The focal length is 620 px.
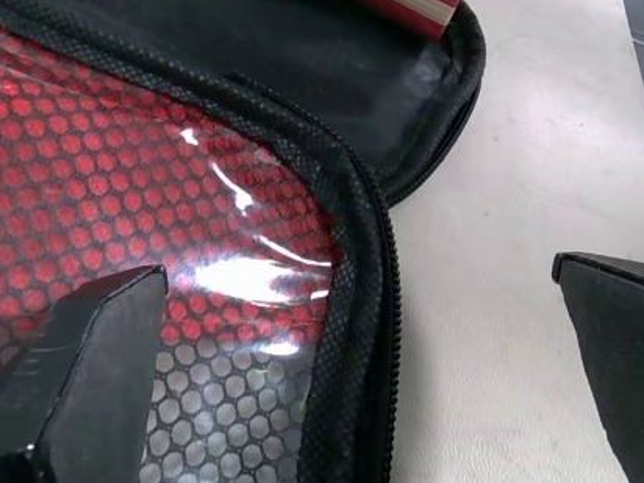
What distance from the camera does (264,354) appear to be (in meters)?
0.111

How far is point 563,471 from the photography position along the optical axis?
0.416 feet

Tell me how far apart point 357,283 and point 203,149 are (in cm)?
4.2

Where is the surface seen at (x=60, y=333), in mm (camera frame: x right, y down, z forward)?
(-30, 11, 71)

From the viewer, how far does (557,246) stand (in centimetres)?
16.5

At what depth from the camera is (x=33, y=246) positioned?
0.101 m

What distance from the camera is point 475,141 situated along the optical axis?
0.181 meters

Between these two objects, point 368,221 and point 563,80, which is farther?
point 563,80

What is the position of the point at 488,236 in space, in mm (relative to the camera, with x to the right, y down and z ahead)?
(43, -1, 160)

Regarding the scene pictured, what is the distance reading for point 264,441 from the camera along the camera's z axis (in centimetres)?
10.3

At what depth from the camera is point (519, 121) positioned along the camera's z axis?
7.55 inches

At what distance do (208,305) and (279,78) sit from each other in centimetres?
7.0

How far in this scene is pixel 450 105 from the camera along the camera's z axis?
0.556ft

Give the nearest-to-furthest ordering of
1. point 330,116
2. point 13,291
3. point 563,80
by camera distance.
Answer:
point 13,291 < point 330,116 < point 563,80

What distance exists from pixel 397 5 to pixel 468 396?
111mm

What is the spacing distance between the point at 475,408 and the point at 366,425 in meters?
0.034

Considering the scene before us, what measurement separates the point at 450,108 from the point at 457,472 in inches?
3.74

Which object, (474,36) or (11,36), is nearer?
(11,36)

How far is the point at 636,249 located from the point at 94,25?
0.489 feet

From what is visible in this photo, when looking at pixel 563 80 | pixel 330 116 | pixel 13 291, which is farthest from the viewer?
pixel 563 80

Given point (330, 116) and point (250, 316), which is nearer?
point (250, 316)

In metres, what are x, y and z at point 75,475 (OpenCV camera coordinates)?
(-0.025, 0.024, 0.063)

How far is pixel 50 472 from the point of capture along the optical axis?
0.192 ft
